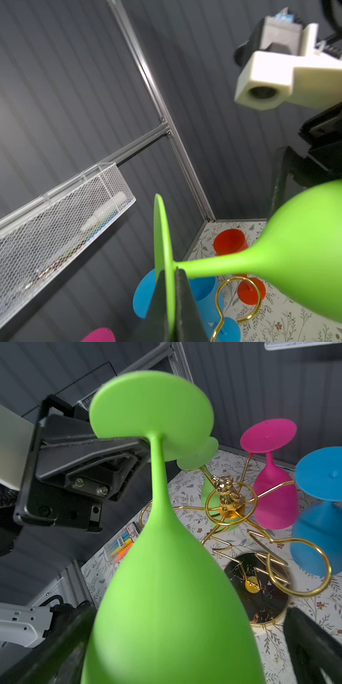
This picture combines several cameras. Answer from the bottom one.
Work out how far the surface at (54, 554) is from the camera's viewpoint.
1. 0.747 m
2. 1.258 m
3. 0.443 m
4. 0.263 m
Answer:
1
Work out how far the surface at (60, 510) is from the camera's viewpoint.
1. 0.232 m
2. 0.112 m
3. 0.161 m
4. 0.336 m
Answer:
3
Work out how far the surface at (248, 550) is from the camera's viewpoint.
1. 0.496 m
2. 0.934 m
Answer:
1
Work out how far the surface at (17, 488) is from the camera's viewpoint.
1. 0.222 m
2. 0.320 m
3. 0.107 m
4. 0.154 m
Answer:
4
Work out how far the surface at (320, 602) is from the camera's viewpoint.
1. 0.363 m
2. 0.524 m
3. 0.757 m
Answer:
1
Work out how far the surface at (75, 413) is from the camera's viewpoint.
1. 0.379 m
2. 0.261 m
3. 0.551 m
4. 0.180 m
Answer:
4
